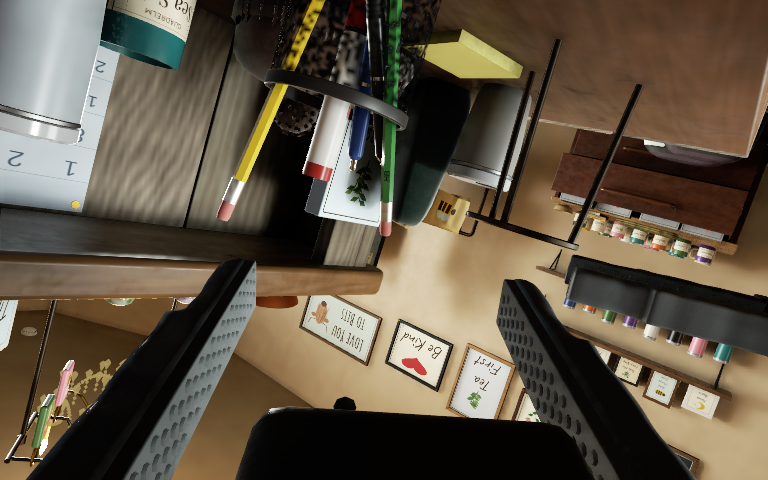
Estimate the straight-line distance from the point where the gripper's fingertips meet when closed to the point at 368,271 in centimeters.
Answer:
58.7

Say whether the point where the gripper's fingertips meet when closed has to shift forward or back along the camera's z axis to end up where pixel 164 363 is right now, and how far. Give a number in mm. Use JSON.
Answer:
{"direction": "back", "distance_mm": 63}

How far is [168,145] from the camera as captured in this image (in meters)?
0.596

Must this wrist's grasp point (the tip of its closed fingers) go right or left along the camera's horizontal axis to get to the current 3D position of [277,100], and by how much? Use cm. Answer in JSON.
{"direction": "left", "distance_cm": 5.5}

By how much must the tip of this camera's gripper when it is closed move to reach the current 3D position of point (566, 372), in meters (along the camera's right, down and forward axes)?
(0.044, 0.013, -0.051)

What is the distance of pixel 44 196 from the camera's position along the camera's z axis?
50.8 centimetres

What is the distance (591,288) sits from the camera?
253mm

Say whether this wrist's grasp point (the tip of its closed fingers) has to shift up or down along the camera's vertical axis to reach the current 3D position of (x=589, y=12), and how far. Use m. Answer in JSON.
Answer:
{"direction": "up", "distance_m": 0.151}

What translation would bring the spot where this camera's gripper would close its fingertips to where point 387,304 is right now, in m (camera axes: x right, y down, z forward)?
(0.030, 0.505, 3.896)

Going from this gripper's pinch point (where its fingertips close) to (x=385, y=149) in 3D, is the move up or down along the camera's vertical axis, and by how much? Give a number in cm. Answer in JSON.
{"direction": "up", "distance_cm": 7.0}

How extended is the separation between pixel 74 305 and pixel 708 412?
5.074 meters

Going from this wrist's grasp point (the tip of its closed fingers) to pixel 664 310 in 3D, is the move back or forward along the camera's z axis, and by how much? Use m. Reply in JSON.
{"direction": "forward", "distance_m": 0.074}

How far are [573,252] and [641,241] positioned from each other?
1.747ft

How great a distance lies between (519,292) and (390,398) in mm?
4019

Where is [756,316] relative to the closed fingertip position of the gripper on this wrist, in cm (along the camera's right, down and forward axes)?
(17.2, 1.8, 6.3)

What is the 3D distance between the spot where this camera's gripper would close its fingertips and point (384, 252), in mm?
3952

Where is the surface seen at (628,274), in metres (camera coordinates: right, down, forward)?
(0.139, 0.020, 0.285)

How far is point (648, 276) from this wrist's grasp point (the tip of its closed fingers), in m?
0.189

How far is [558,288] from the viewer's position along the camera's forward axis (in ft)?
10.948

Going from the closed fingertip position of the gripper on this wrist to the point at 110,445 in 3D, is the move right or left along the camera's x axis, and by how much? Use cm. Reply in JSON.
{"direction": "left", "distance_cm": 4.3}
